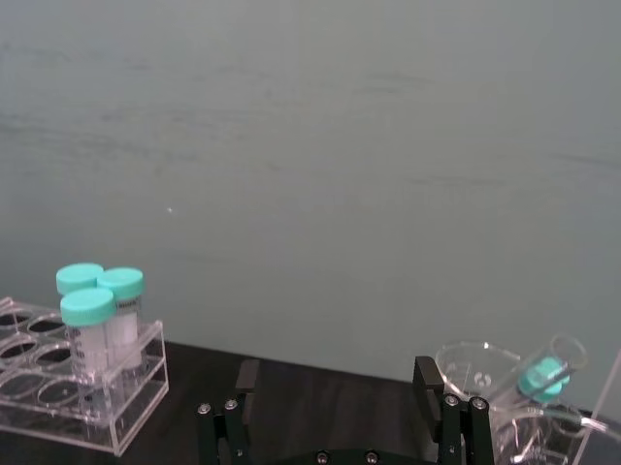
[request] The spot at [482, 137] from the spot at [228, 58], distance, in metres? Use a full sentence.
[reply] distance from the spot at [482, 137] to the spot at [228, 58] is roughly 0.396 metres
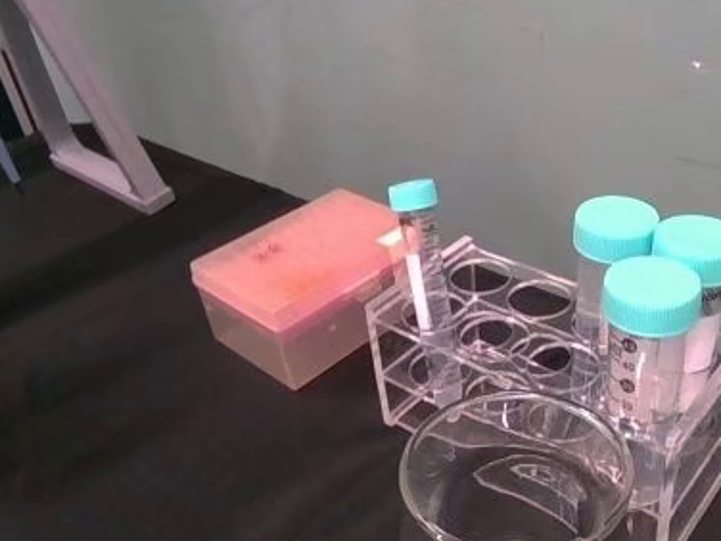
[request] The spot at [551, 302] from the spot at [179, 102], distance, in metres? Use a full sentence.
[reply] distance from the spot at [551, 302] to the spot at [179, 102] is roughly 0.972 metres
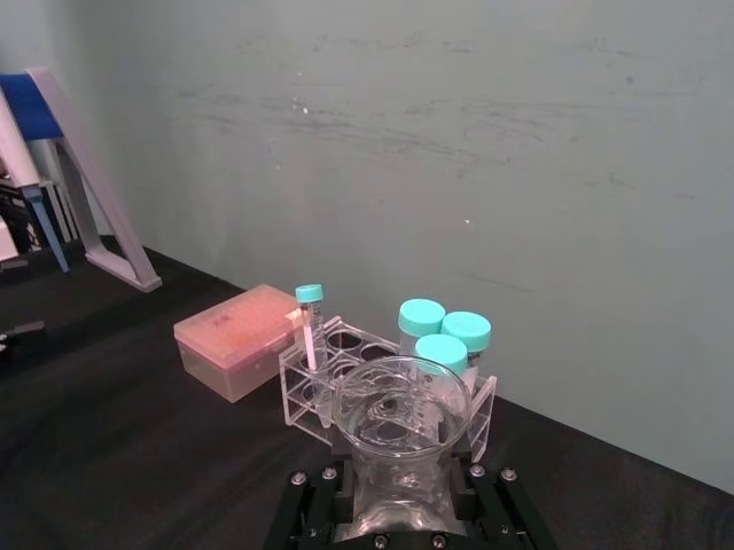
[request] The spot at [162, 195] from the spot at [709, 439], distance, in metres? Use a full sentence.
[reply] distance from the spot at [162, 195] to the spot at [709, 439] is roughly 1.234 metres
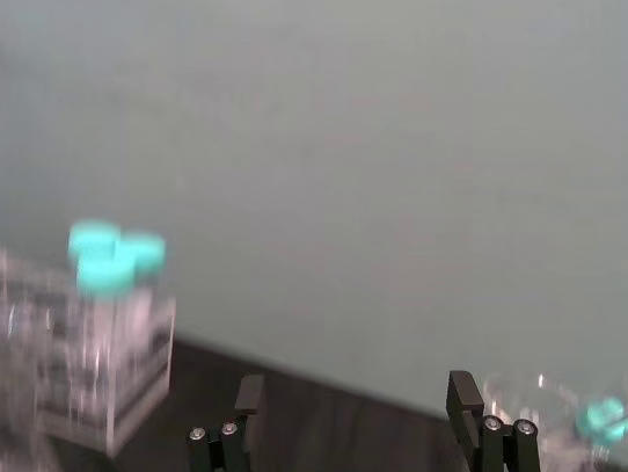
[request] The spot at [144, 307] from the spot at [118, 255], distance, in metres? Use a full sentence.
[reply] distance from the spot at [144, 307] to the spot at [118, 255] is roughly 0.042 metres
